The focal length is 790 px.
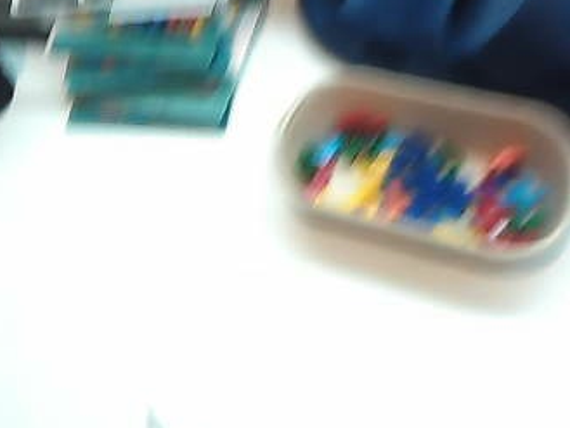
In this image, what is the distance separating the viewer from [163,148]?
1.934 feet

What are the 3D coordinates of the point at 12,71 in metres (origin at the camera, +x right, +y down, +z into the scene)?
(-0.228, -0.119, 0.647)

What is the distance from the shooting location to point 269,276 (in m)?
0.523

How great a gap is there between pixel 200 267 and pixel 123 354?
75 mm

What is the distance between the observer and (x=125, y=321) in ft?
1.692

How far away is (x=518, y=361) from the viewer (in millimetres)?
478

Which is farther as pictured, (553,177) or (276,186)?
(276,186)

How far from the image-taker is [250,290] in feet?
1.703

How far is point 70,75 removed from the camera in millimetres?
609

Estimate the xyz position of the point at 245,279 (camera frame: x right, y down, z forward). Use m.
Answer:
(-0.026, 0.043, 0.524)

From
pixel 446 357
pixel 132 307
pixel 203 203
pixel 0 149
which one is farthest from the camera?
pixel 0 149

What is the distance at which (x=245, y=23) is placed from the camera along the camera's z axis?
634mm

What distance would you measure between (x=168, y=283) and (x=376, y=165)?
0.164 meters

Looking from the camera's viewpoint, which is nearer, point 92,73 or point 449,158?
point 449,158

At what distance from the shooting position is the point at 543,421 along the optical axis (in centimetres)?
45.9

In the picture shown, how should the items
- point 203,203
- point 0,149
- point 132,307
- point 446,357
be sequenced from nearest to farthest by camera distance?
point 446,357 → point 132,307 → point 203,203 → point 0,149

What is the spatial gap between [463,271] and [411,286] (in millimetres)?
35

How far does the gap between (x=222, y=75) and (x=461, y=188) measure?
199mm

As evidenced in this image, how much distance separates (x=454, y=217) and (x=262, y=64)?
0.206 m

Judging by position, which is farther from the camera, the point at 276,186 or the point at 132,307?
the point at 276,186

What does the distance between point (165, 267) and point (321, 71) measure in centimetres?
20.1

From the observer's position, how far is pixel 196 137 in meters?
0.593

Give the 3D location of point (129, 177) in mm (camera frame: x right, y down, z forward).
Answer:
(-116, -27, 578)
